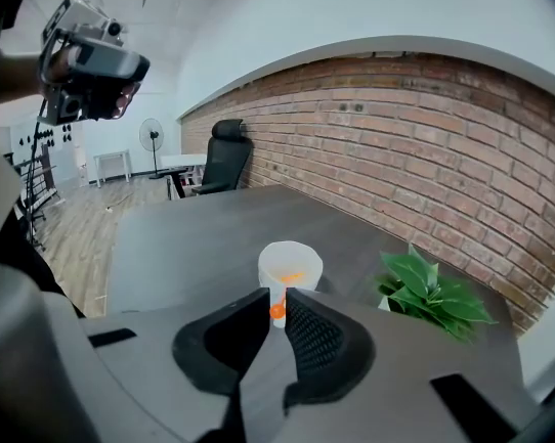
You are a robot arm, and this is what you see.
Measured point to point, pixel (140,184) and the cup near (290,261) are 390 centimeters apart.
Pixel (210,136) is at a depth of 164 centimeters.
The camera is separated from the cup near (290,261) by 28 centimeters.
